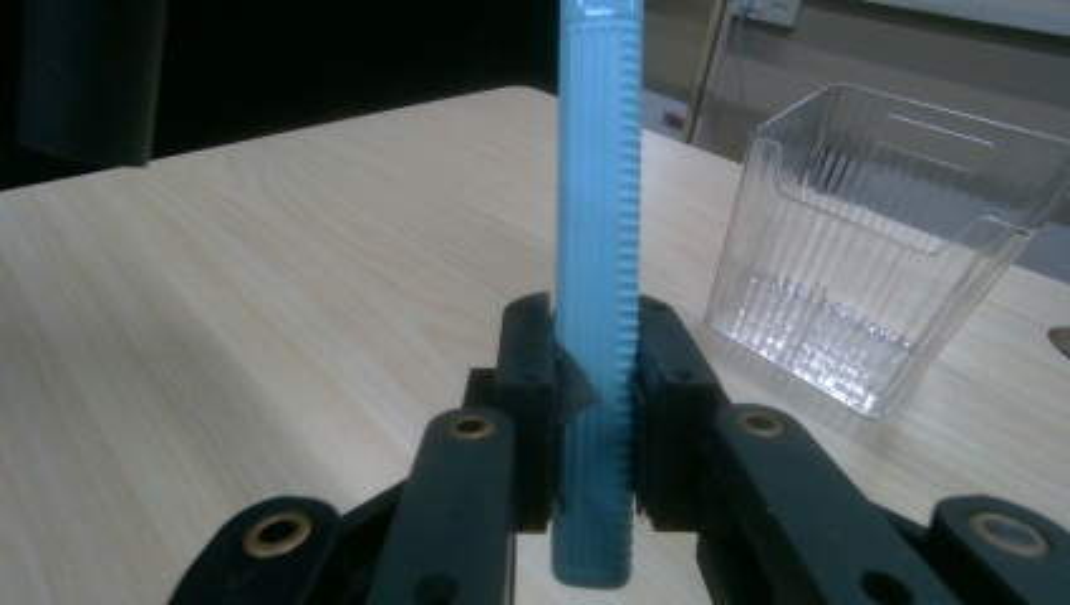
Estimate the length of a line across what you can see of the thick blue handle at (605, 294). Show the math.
Real span ~ 1.2 cm
Endpoints: (556, 293), (637, 295)
Span in the image = sqrt((637 - 556)**2 + (295 - 293)**2) = 81 px
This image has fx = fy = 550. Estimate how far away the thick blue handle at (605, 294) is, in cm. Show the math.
Depth = focal length * real span / span in the image = 550 * 1.2 / 81 = 8.1 cm
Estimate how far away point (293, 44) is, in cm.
104.0
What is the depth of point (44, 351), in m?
0.245
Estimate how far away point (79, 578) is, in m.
0.171
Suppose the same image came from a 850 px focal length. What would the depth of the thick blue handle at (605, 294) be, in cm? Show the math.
Depth = focal length * real span / span in the image = 850 * 1.2 / 81 = 12.6 cm
